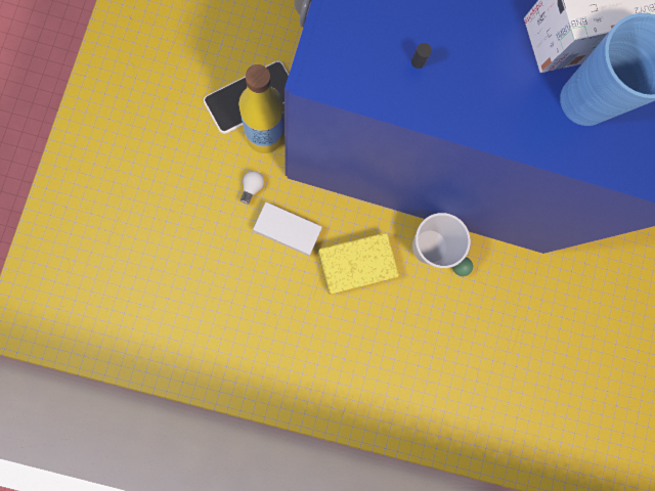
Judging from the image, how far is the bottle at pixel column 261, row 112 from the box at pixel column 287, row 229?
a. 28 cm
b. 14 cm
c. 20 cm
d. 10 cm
c

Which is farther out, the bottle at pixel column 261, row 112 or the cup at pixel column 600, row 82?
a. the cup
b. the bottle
b

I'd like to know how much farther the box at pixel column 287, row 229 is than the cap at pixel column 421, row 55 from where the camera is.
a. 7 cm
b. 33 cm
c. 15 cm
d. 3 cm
b

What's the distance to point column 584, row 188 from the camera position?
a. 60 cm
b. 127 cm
a

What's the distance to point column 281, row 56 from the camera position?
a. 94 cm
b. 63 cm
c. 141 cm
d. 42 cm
a

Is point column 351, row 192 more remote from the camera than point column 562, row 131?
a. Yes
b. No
a

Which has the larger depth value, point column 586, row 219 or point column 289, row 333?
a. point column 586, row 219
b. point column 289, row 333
b

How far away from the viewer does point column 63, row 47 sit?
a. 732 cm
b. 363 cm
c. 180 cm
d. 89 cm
c

